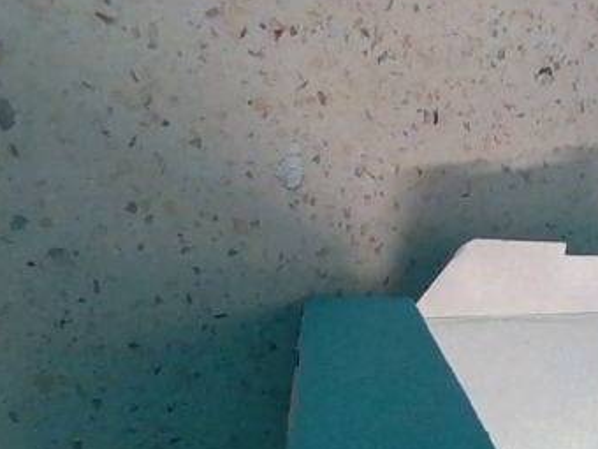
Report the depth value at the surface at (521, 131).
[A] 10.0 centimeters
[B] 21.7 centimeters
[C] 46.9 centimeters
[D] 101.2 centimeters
B
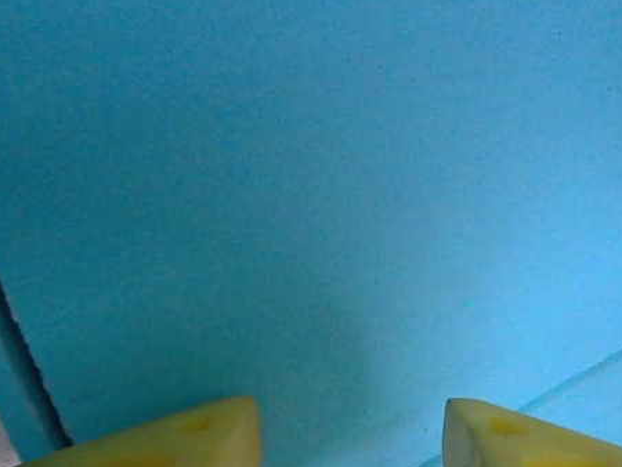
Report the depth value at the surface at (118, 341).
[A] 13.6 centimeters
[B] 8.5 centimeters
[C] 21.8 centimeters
B
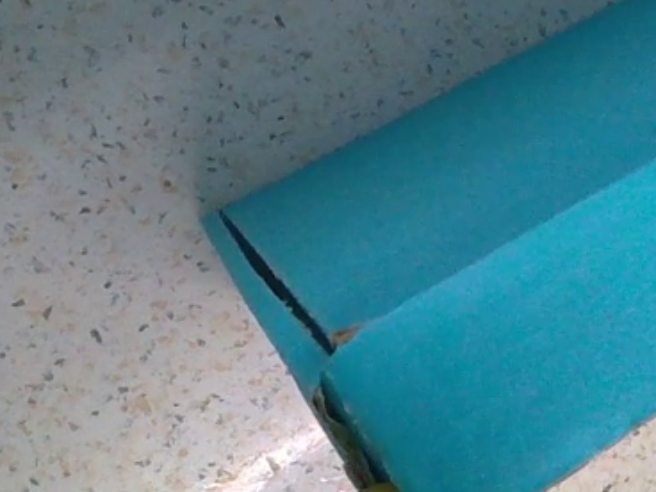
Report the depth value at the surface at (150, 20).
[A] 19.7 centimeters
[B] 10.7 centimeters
A
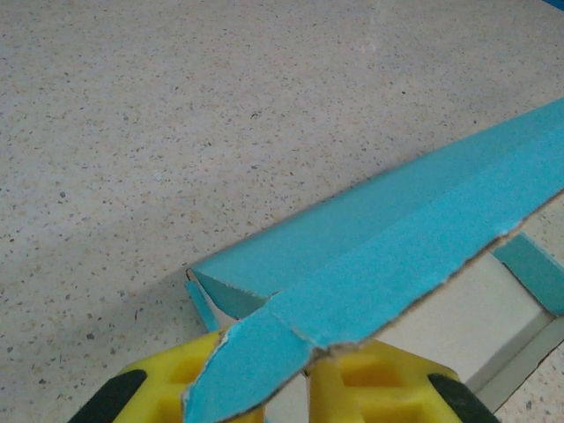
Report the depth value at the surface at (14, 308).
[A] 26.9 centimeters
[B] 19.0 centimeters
B
